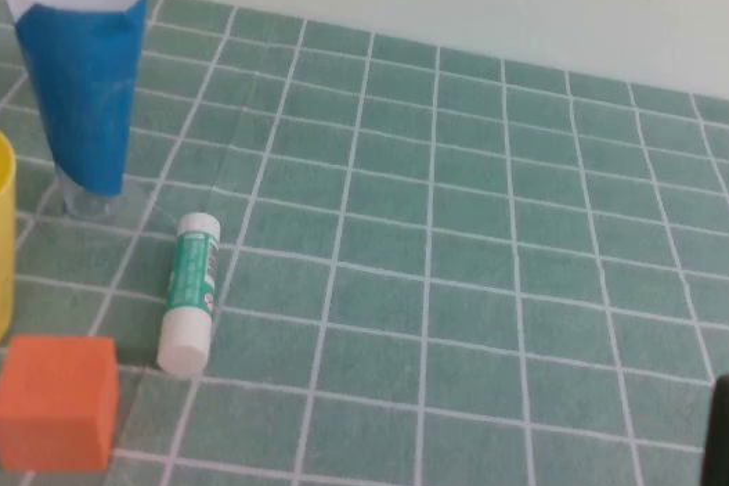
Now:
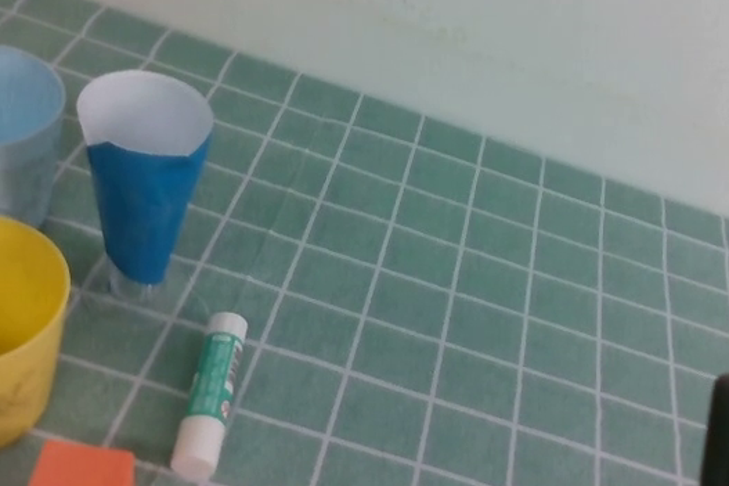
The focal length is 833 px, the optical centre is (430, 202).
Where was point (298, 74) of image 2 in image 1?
[235, 7]
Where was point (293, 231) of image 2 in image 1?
[255, 144]
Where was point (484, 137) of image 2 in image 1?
[439, 47]
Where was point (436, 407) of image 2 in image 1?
[433, 286]
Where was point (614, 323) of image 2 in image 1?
[602, 193]
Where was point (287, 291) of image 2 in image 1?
[257, 197]
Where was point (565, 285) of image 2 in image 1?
[545, 167]
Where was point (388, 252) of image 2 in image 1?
[357, 154]
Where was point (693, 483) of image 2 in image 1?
[711, 327]
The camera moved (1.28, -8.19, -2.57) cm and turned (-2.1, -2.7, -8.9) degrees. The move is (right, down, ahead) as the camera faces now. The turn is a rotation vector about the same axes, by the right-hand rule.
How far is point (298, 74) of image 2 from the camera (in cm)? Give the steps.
Same point in image 1: (235, 7)
Lens distortion: small
Without the rotation = (235, 7) rotated by (2.1, 2.7, 8.9) degrees = (309, -48)
Parallax in y = -48 - 74 = -122 px
Pixels from centre = -48 - 202 = -250 px
Depth = (focal length · move down - pixels from centre · move ahead) / parallax = (833 · (-8.19) - (-250) · (-2.57)) / (-122) = (-6822.27 - 642.5) / (-122) = -7464.77 / (-122) = 61.2 cm
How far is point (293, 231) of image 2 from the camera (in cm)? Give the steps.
Same point in image 1: (255, 144)
Lens distortion: small
Without the rotation = (255, 144) rotated by (2.1, 2.7, 8.9) degrees = (308, 91)
Parallax in y = 91 - 231 = -140 px
Pixels from centre = 91 - 202 = -111 px
Depth = (focal length · move down - pixels from centre · move ahead) / parallax = (833 · (-8.19) - (-111) · (-2.57)) / (-140) = (-6822.27 - 285.27) / (-140) = -7107.54 / (-140) = 50.8 cm
